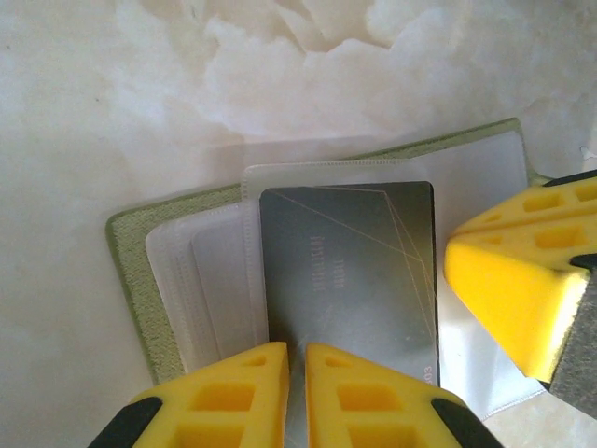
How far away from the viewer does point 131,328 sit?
0.290 feet

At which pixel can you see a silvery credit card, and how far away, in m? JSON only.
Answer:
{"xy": [350, 272], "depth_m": 0.101}

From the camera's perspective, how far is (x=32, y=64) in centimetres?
7.9

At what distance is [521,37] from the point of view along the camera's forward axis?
0.161m

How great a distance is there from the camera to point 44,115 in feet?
0.262

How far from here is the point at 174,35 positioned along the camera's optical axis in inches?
3.65

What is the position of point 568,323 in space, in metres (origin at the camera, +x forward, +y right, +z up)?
(0.081, 0.061, -0.021)

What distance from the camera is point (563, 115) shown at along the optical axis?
177 millimetres

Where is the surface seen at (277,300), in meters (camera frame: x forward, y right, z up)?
(0.096, -0.004, -0.019)

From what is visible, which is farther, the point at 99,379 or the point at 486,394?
the point at 486,394

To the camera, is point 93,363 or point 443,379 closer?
point 93,363

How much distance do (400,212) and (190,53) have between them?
0.072 m

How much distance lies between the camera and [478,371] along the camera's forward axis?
0.141 meters

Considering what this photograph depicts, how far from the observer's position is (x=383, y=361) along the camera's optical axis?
0.106 m

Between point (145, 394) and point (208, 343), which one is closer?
point (145, 394)

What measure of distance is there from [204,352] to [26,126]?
0.067 metres

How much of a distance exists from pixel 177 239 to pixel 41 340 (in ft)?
0.120

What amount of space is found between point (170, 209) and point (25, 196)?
0.030 m
